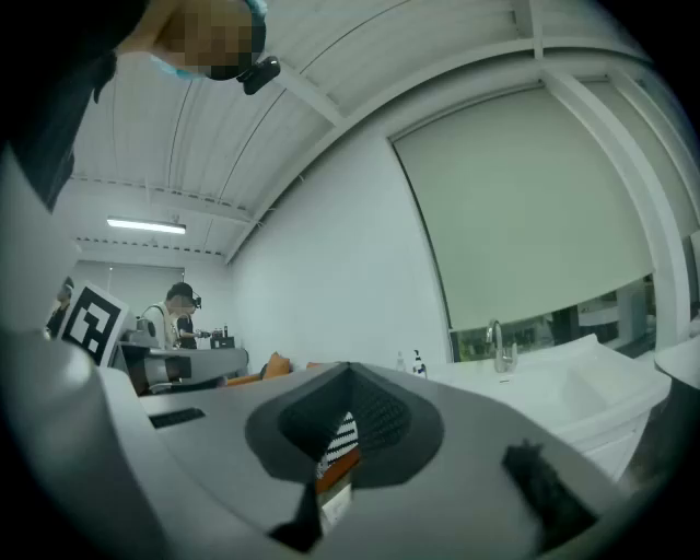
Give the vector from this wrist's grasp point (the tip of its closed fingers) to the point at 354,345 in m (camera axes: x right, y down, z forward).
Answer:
(0.014, 0.380, 0.979)

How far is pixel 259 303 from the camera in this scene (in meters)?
2.096

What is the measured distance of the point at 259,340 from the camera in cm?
207.1

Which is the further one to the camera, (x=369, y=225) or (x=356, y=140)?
(x=356, y=140)

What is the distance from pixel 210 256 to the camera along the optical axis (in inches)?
115.49

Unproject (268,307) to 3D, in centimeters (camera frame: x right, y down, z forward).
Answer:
(-106.2, 32.5, 190.5)

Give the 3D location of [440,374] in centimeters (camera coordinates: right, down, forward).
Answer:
(42.3, 45.5, 69.3)

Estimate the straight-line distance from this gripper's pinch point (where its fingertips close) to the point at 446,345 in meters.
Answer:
0.882

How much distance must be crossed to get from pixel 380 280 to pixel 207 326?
3504 millimetres

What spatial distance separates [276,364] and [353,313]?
1.057 m

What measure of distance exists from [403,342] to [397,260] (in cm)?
47.4

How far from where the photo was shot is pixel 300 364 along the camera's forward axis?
1456mm

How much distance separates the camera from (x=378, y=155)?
41.72 inches

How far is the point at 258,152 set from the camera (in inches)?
51.52

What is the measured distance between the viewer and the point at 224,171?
1.367 meters

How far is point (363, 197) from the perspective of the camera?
3.682 feet

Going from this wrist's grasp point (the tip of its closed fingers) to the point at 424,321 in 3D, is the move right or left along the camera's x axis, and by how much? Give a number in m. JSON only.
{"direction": "right", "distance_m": 0.383}

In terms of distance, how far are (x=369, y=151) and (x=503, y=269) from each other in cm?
126.7

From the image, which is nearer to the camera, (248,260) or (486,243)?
(486,243)

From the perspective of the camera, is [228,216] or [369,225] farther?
[228,216]

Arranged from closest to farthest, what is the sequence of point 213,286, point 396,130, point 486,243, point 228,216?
point 486,243
point 396,130
point 228,216
point 213,286

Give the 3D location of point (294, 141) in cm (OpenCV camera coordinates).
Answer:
(-59.1, -140.4, 130.3)

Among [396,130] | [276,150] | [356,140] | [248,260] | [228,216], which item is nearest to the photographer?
[396,130]

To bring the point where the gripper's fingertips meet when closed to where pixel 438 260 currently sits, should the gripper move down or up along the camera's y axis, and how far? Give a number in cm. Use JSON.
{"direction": "up", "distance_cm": 18.3}

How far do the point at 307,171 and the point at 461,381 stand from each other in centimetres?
221.7

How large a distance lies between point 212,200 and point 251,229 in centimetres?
71.1

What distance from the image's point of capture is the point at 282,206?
1.884 metres
